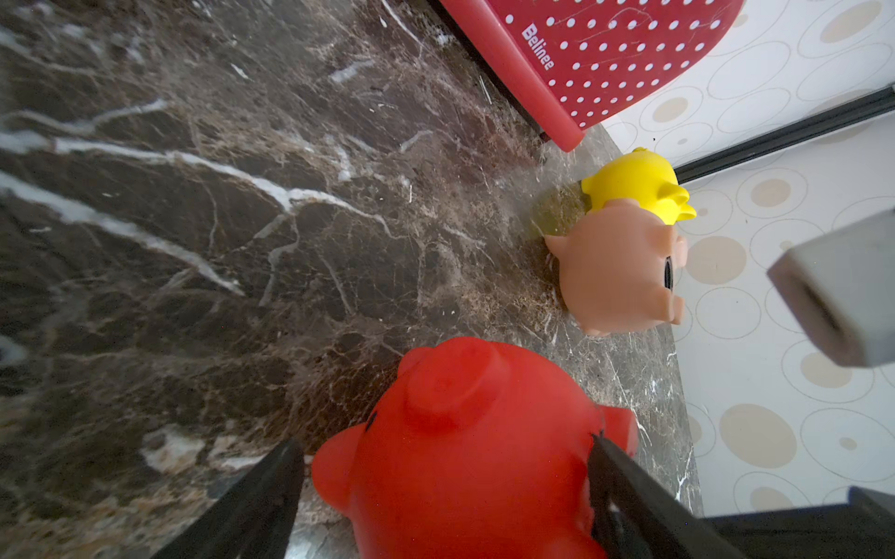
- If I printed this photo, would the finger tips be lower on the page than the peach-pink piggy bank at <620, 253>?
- Yes.
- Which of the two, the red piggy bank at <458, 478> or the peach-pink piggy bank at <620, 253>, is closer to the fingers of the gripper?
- The red piggy bank.
